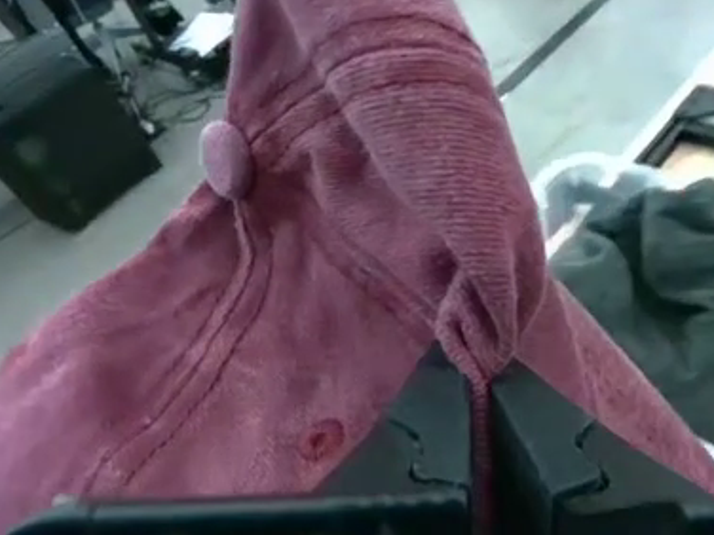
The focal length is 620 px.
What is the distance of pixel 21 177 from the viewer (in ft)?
7.782

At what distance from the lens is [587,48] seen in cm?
237.7

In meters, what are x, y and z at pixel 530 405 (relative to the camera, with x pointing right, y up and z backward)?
(0.023, -0.018, -0.079)

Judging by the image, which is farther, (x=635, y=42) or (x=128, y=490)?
(x=635, y=42)

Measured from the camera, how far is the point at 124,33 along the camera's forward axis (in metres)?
3.367

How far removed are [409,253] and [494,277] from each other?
0.020 meters

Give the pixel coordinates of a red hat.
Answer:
(321, 258)

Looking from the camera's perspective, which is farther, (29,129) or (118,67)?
(118,67)

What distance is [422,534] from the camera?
0.035 meters

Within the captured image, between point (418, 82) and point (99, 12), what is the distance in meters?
3.412

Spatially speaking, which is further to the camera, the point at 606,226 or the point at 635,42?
the point at 635,42

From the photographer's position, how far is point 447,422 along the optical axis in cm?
7.4

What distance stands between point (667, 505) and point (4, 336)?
2641 millimetres

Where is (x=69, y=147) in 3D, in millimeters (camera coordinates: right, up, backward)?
(-1072, 454, -2418)

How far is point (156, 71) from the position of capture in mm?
3392

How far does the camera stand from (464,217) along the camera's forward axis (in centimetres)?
9.6

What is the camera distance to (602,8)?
252.8cm

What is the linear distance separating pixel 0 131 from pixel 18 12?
546 millimetres
